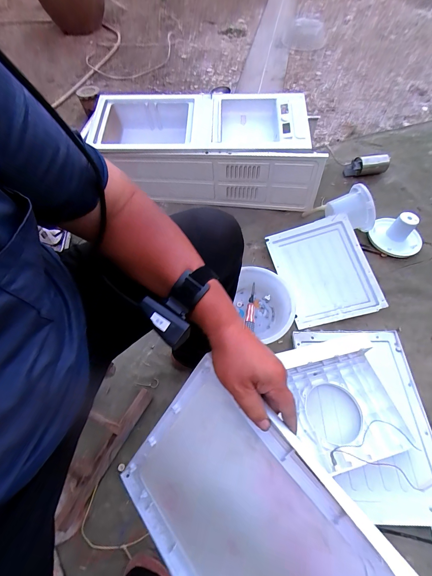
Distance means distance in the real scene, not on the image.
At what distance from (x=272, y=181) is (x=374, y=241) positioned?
43.3 cm

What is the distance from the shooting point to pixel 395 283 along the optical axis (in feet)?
2.90

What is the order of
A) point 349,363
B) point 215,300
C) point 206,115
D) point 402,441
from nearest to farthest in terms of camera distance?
1. point 215,300
2. point 402,441
3. point 349,363
4. point 206,115

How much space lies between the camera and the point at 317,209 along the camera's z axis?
1.02m

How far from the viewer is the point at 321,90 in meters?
1.55

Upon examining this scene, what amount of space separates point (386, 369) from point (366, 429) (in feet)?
0.63

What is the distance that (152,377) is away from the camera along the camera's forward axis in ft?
2.47

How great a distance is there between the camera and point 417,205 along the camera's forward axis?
1021 mm

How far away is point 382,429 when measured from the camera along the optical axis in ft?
2.07

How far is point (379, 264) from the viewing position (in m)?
0.93

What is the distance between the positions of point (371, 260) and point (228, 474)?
853mm

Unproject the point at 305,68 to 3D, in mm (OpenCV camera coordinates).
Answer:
(742, -1811, 2166)

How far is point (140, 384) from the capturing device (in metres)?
0.75

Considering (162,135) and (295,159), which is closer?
(295,159)

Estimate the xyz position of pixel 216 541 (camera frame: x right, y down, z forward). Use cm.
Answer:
(0.2, 37.0, 38.8)

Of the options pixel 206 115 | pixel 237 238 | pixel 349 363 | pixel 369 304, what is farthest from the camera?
pixel 206 115

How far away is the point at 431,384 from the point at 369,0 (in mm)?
2199

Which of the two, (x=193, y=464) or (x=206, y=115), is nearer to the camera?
(x=193, y=464)

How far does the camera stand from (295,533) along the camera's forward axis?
315mm

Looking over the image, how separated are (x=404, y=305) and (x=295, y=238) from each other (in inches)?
16.13

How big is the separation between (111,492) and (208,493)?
0.37 metres

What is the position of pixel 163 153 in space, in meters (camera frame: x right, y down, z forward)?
(-0.198, -0.509, 0.999)

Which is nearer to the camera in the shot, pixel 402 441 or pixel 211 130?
pixel 402 441
